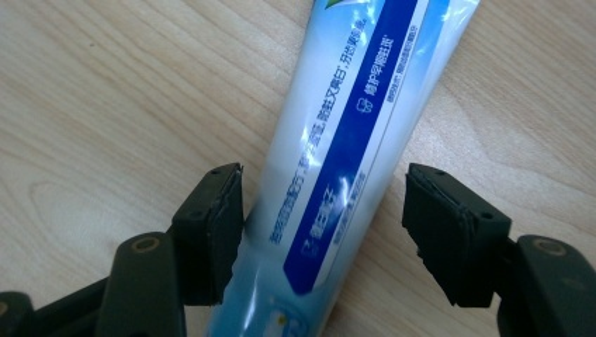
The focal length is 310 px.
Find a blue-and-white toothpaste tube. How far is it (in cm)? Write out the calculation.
Location: (380, 44)
Edges: (276, 135), (385, 187)
Span in pixels = √((385 - 276)² + (187 - 135)²) = 121 px
Actual span ≈ 4.1 cm
Depth = focal length · actual span / span in pixels = 310 · 4.1 / 121 = 10.5 cm
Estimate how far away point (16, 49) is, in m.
0.131
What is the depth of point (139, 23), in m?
0.127
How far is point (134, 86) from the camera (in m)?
0.128
